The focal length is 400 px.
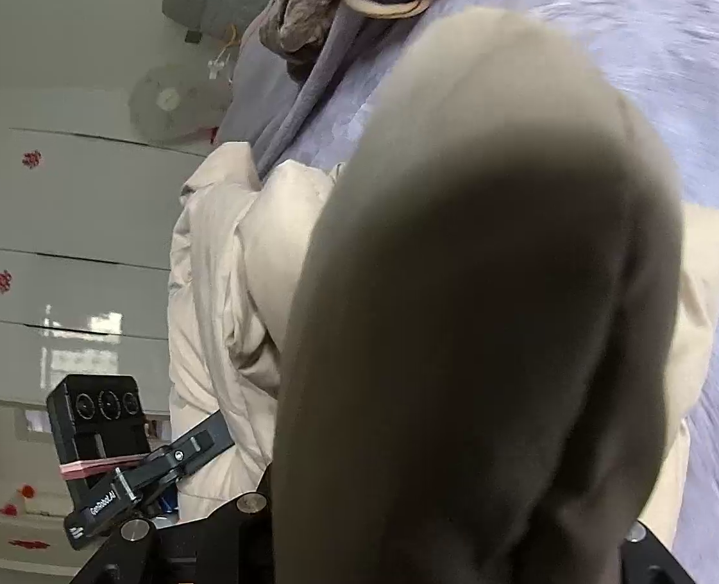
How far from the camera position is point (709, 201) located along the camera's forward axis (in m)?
0.112

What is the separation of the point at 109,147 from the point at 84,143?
15.5 centimetres

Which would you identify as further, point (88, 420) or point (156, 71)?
point (156, 71)

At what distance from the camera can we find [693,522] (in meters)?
0.093

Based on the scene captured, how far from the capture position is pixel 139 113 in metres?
1.683

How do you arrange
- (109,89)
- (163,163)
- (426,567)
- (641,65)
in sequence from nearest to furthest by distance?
(426,567) < (641,65) < (109,89) < (163,163)

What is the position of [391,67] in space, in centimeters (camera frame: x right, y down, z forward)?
(3.4, -26.5, 40.8)

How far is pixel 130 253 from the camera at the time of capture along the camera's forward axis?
1.753 m

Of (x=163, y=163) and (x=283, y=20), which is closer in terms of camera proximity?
(x=283, y=20)

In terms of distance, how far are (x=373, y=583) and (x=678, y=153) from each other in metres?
0.190

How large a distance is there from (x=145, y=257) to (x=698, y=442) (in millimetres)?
2106

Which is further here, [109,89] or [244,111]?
[109,89]

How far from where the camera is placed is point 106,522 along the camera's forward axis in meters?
0.126

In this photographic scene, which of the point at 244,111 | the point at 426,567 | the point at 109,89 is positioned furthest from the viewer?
the point at 109,89

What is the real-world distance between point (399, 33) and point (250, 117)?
54.4 centimetres

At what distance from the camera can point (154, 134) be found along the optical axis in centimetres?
181.0

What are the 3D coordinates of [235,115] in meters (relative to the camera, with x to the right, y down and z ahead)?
(-0.354, -0.506, 1.010)

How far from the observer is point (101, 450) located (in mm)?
165

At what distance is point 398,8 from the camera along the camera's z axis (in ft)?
1.127

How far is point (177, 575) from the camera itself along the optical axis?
6.2cm

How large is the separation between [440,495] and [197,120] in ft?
7.449

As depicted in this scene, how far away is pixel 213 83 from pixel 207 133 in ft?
1.107

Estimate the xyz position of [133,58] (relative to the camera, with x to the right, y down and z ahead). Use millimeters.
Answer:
(-1099, -1154, 1438)
